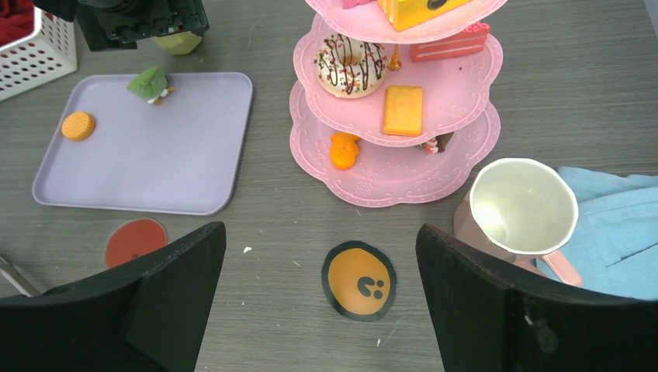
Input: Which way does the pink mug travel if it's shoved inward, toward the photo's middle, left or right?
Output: left
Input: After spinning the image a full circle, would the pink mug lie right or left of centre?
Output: right
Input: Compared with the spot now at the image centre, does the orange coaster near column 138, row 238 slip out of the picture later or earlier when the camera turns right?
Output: earlier
